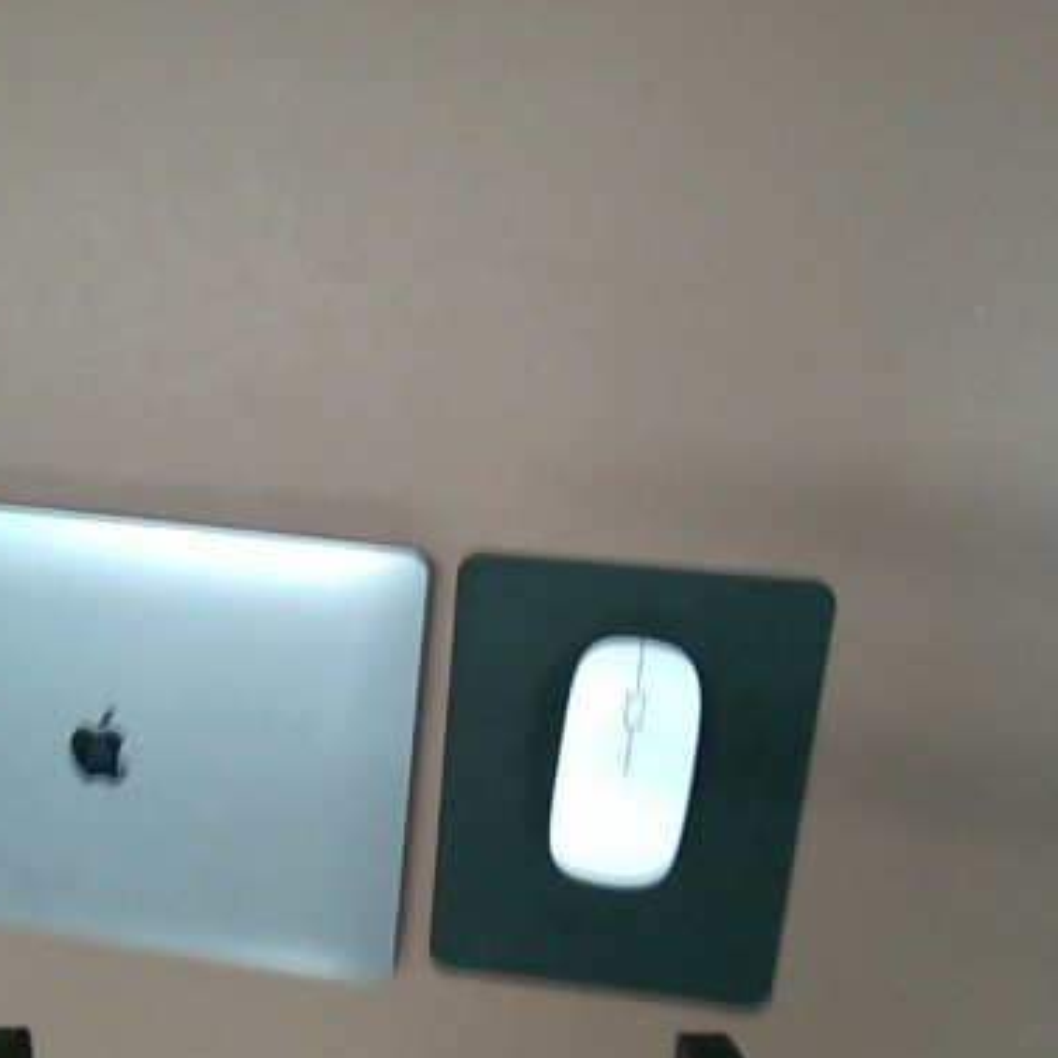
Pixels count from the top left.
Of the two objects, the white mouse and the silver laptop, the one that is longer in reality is the silver laptop.
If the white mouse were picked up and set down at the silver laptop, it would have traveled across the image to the left.
